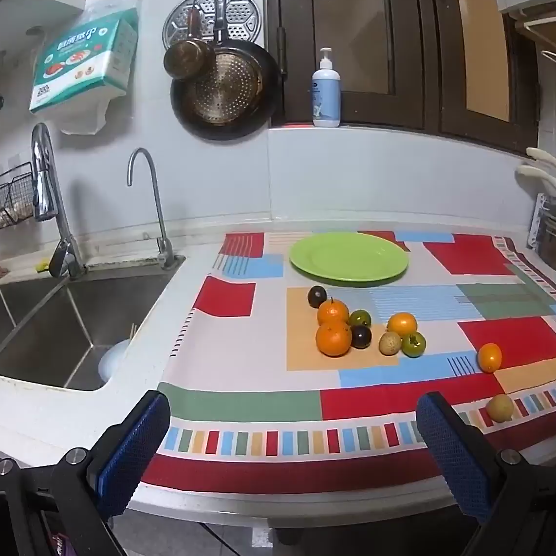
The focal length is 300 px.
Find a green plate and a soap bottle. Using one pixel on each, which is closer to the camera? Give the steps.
Green plate: pixel (357, 257), depth ≈ 54.5 cm
Soap bottle: pixel (324, 77), depth ≈ 47.1 cm
Comparison: 47.1 < 54.5
Closer: soap bottle
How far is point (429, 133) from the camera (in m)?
0.581
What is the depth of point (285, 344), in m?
0.354
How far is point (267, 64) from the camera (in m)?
0.427
